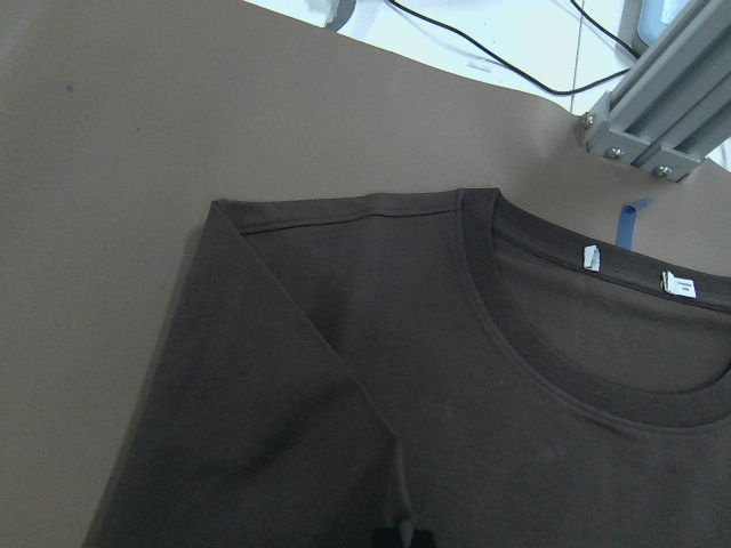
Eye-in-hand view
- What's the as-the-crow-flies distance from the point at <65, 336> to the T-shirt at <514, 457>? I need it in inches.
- 8.2 inches.
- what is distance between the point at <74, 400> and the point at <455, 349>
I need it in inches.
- 6.8 inches.
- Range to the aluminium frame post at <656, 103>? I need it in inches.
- 11.4 inches.
